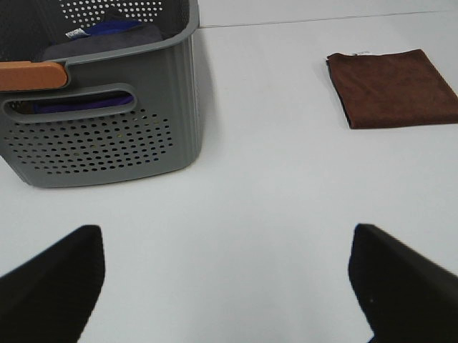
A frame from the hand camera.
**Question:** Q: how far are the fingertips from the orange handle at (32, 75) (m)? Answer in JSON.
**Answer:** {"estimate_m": 0.247}

